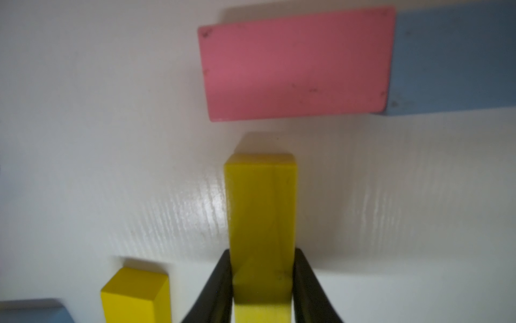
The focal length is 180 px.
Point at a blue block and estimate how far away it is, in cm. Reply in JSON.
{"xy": [451, 61], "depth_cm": 5.7}
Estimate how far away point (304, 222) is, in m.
0.093
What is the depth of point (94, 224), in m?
0.100
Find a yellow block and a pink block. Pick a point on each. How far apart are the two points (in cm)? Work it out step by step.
Yellow block: at (261, 202), depth ≈ 7.2 cm
Pink block: at (296, 64), depth ≈ 6.0 cm
Offset in the image plane ≈ 4.7 cm
Depth offset = 7.2 − 6.0 = 1.2 cm
Distance = √(offset in the image plane² + depth offset²) = √(4.7² + 1.2²) = 4.9 cm
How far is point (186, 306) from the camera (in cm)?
11.3
